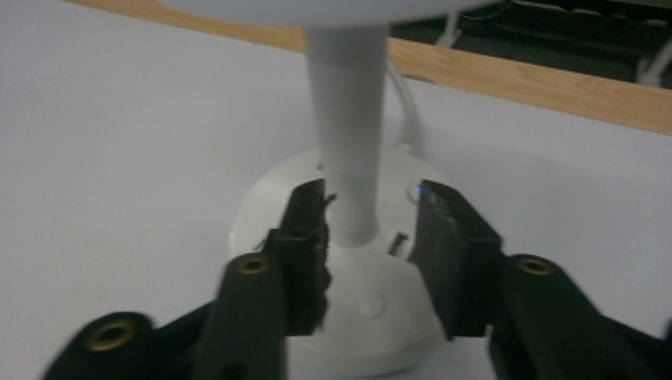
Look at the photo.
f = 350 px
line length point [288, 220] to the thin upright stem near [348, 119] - 42 mm.
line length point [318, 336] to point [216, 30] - 349 mm.
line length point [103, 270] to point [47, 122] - 162 mm.
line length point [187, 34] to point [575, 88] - 372 mm.
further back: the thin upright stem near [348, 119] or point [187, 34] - Point [187, 34].
